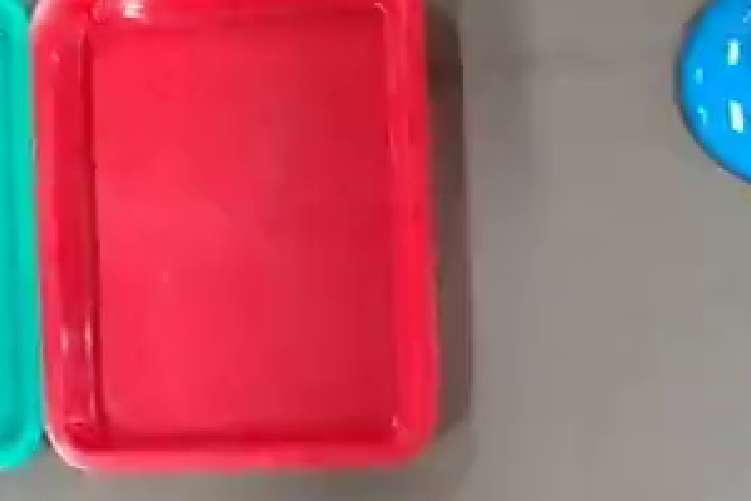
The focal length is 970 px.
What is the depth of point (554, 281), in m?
0.64
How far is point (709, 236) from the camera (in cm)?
62.6
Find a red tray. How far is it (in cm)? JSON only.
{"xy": [234, 191], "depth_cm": 66.1}
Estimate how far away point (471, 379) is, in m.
0.65
